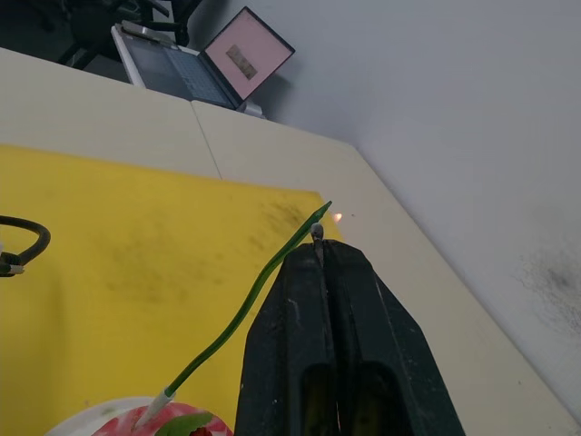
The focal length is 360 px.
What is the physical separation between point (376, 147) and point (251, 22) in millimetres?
567

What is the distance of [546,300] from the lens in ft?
1.680

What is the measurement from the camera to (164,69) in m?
0.914

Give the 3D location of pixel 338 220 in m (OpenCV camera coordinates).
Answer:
(0.071, 0.006, 0.523)

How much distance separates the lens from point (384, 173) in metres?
0.736

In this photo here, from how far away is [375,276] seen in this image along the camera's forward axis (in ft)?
0.249

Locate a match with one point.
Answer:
[317, 232]

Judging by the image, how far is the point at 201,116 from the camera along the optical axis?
537 millimetres

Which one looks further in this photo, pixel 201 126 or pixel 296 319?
pixel 201 126

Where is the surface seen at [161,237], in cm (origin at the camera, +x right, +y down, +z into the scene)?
(-11.5, 1.9, 31.3)

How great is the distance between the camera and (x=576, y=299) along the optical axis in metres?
0.486

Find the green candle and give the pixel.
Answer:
(245, 304)

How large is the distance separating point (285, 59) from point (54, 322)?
846mm

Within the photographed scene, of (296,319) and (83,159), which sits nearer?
(296,319)

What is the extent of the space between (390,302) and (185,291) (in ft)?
0.803

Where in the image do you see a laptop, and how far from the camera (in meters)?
[204,64], 1.066 meters

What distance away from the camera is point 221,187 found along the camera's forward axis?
41.1 cm

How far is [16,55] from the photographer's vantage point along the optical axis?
41.0cm

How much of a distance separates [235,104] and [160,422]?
2.938ft

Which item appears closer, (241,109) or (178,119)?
(178,119)
